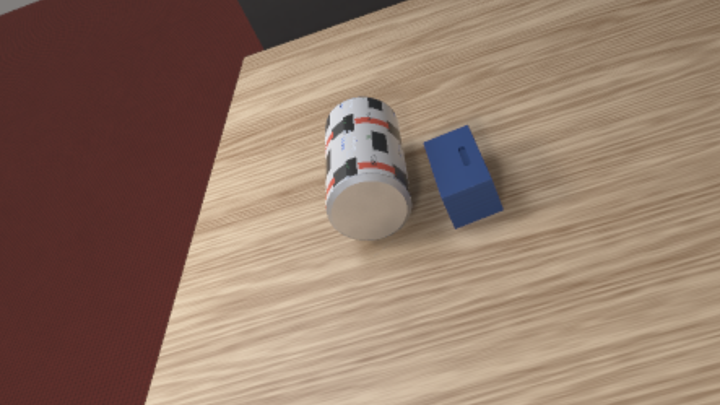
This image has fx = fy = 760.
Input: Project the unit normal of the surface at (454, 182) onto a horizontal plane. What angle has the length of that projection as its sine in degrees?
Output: 1 degree
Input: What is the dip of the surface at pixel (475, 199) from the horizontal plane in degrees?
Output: 90 degrees
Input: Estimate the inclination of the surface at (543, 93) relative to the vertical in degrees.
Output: 90 degrees
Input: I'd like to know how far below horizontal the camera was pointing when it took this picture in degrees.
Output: 36 degrees
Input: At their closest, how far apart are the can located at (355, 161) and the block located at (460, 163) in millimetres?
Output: 18 mm
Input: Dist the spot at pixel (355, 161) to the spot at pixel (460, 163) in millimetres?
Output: 82 mm
